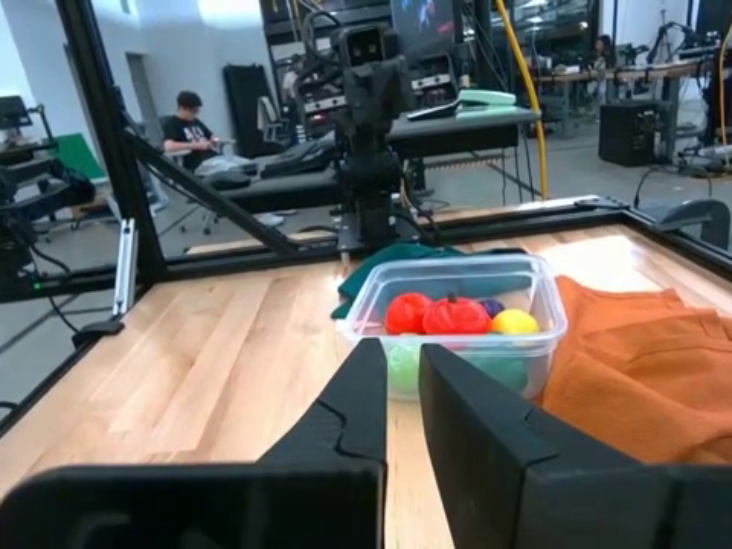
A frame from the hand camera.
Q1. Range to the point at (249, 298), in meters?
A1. 0.666

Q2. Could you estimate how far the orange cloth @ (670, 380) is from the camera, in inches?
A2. 13.2

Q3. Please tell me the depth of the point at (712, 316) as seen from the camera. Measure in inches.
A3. 16.5

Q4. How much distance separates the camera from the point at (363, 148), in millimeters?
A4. 693

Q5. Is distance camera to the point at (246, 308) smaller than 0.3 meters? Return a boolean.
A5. false

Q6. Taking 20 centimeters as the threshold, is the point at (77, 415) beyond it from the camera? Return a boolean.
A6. true

